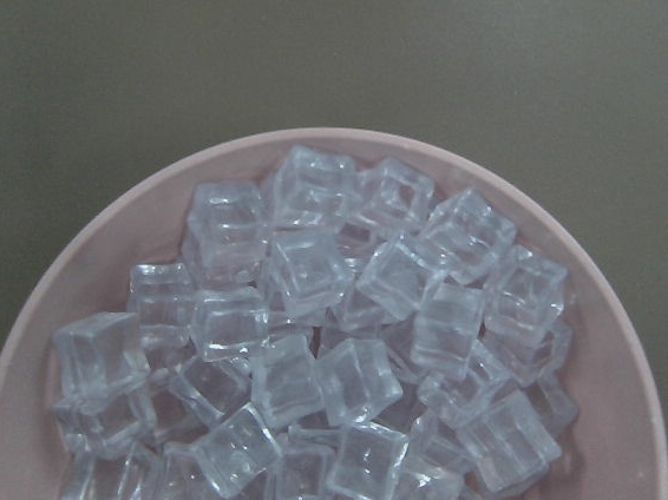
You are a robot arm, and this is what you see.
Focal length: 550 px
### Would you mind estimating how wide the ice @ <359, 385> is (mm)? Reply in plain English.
The true width of the ice @ <359, 385> is 25mm.

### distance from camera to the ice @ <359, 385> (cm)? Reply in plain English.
From the lens, the ice @ <359, 385> is about 19.7cm away.

